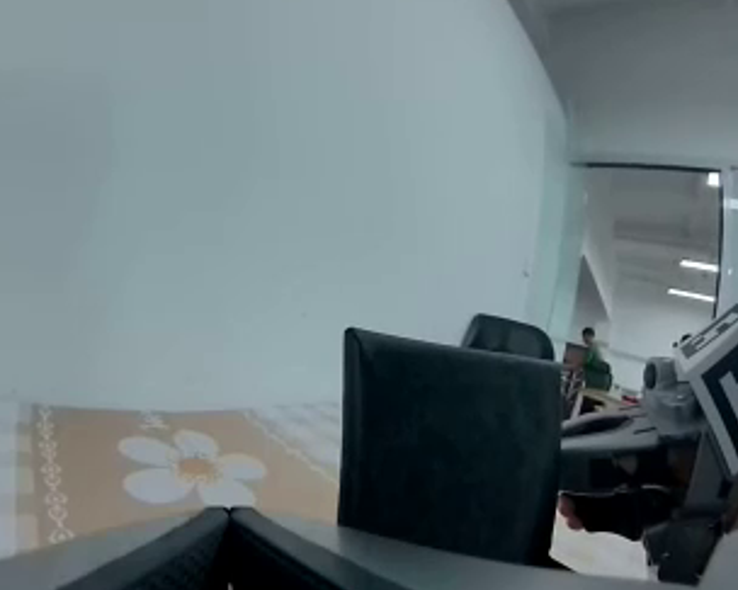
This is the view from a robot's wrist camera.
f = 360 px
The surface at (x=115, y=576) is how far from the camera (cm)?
4.8 centimeters
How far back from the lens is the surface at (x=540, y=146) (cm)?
176.9 centimeters
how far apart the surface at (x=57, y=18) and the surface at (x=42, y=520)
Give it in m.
0.575 meters
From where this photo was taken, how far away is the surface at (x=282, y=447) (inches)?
18.6 inches
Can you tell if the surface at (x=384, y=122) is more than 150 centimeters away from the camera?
No
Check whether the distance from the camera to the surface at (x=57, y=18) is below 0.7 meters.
Yes
